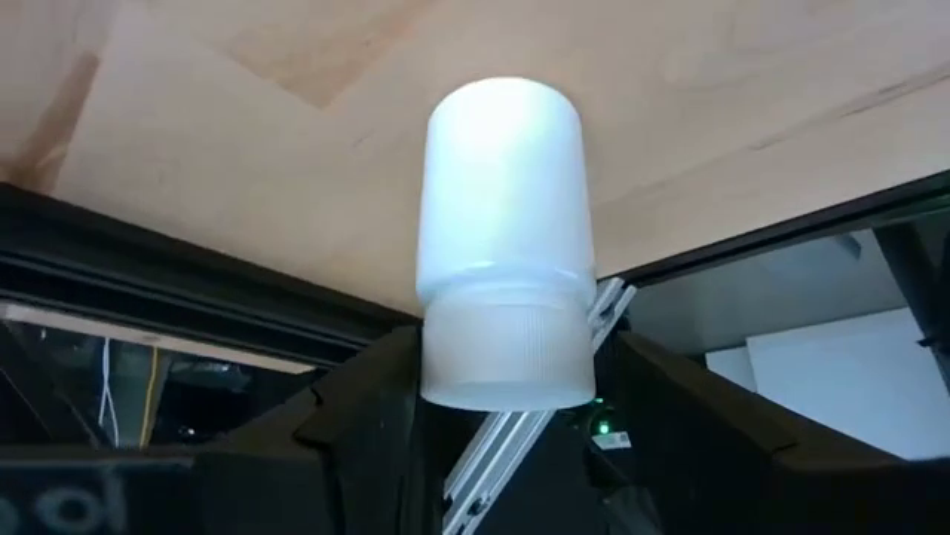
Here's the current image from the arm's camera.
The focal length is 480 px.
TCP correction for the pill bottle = Left by 0.5 centimetres / up by 2.7 centimetres
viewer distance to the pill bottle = 9.7 centimetres
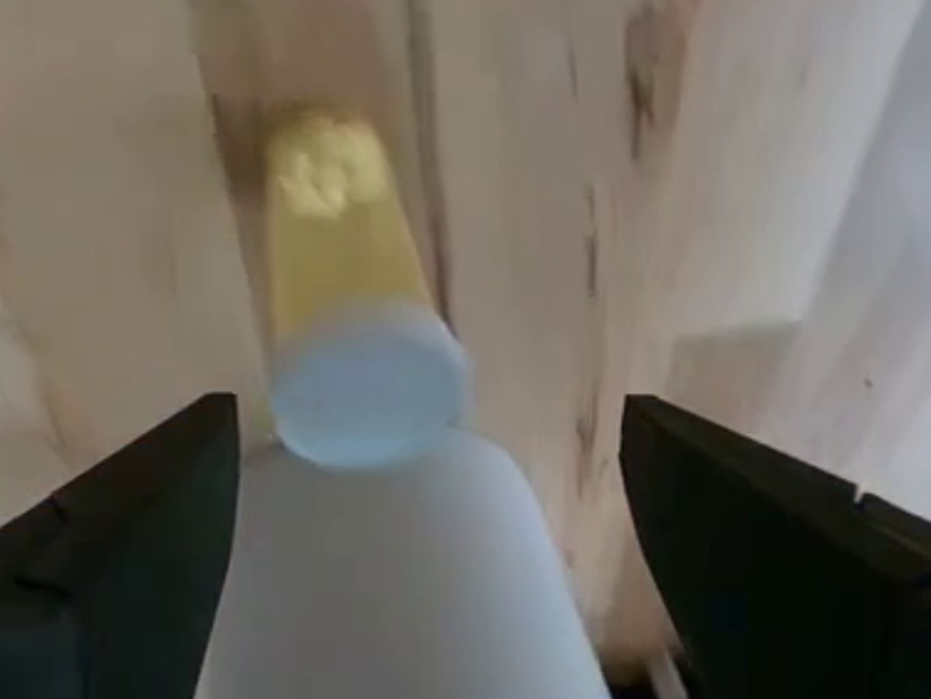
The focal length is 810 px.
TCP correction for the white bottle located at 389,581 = Left by 0.5 centimetres / down by 6.4 centimetres
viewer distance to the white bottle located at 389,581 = 17.2 centimetres
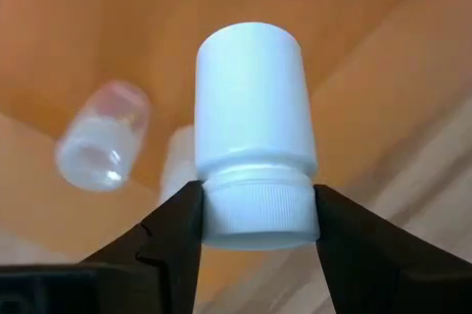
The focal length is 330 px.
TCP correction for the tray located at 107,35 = Left by 8.3 centimetres / up by 5.0 centimetres
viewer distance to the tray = 19.0 centimetres
